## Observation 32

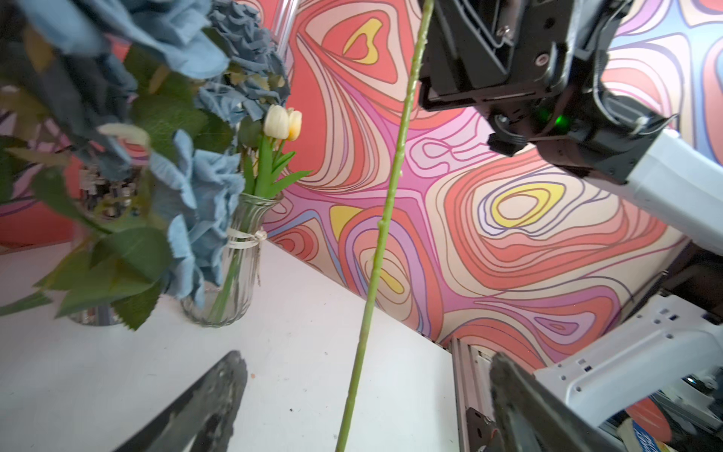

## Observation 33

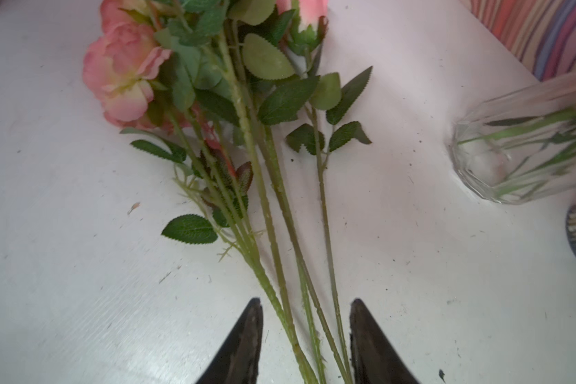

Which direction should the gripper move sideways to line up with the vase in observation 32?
Left
